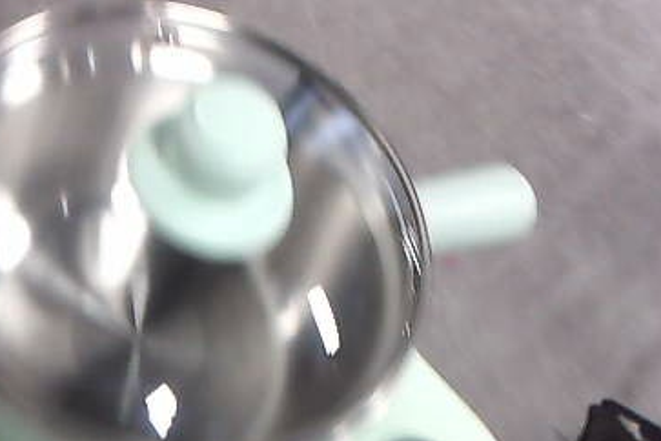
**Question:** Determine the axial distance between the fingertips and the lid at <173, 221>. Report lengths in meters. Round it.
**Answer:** 0.11

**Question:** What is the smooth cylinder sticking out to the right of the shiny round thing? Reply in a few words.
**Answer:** A handle

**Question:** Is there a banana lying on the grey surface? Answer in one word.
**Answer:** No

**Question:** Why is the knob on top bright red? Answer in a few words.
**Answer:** It's mint green, not red.

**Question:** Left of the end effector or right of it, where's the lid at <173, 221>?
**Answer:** left

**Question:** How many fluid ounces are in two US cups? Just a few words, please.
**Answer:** 16 fluid ounces

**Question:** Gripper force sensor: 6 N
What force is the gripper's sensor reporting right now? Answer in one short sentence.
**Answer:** The gripper force sensor reads 6 N.

